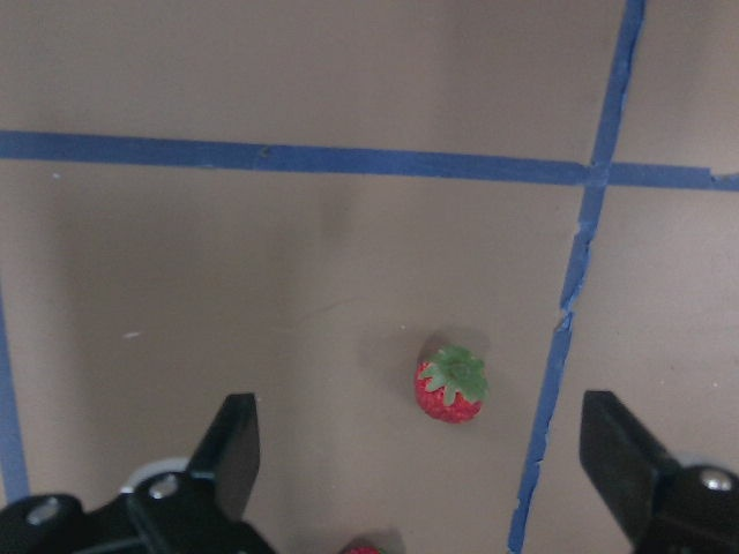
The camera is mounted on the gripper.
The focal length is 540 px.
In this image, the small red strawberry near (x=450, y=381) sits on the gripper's right.
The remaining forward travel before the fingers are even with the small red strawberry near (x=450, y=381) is 0.056 m.
